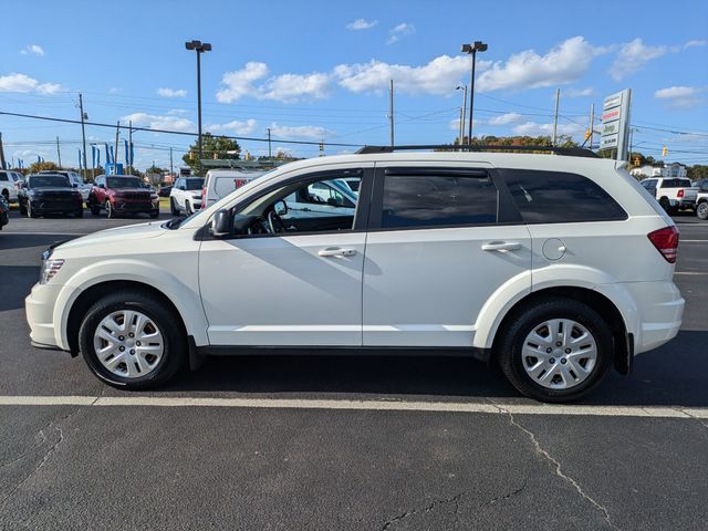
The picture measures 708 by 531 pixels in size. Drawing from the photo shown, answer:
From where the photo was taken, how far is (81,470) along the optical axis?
3.03 metres

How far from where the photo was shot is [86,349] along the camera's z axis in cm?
404

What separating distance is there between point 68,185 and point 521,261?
2301 centimetres

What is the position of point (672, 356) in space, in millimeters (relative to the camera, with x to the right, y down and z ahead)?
(3018, 866, 5078)

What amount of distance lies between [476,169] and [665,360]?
2754 mm

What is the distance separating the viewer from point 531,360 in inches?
154

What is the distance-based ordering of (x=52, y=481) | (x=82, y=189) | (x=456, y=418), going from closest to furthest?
(x=52, y=481) < (x=456, y=418) < (x=82, y=189)

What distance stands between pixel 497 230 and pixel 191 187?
19797 mm

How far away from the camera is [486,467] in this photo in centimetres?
312

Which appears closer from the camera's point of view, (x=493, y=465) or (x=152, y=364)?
(x=493, y=465)

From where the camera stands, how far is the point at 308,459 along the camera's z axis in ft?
10.4

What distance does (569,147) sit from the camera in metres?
4.38

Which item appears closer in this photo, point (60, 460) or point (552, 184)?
point (60, 460)

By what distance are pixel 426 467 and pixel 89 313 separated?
270cm

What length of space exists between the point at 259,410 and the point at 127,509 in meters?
1.25

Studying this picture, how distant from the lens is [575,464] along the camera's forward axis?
317cm

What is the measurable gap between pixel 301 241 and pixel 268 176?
59 cm

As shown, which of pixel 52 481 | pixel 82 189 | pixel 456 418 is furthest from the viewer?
pixel 82 189

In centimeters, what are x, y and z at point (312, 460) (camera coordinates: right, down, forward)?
(-25, 116, 317)

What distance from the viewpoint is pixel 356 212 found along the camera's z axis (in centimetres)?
396

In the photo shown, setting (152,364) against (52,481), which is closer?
(52,481)

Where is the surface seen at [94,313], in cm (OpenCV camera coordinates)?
(-194, 36, 400)

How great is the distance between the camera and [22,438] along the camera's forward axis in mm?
3379
